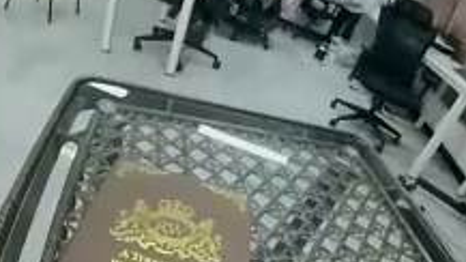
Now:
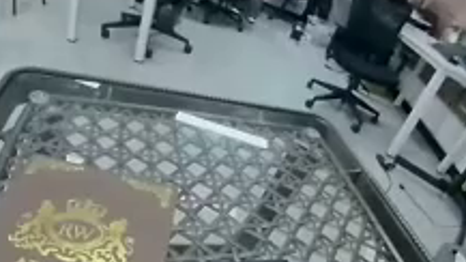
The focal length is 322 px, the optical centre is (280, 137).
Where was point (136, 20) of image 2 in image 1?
[168, 34]
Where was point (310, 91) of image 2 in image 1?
[333, 111]
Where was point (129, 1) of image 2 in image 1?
[161, 15]
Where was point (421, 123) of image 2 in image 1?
[443, 146]
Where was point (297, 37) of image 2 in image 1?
[321, 57]
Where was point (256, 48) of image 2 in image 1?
[281, 66]
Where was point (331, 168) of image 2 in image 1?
[371, 184]
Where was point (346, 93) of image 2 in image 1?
[369, 114]
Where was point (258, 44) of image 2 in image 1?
[283, 62]
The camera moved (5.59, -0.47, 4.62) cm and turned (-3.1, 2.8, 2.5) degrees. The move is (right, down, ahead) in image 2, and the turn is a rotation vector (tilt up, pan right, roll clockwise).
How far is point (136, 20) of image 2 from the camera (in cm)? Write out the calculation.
Same point in image 1: (168, 34)
Lens distortion: too large to triangulate
Depth by eye ≈ 225.6 cm
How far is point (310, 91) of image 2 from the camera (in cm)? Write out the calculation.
Same point in image 1: (333, 111)
Lens distortion: small
Corrected for the turn = (333, 111) rotated by (3.1, -2.8, -2.5) degrees = (316, 92)
Disparity in x = 316 - 310 = 6 px, too small to triangulate
Depth by eye ≈ 265.9 cm
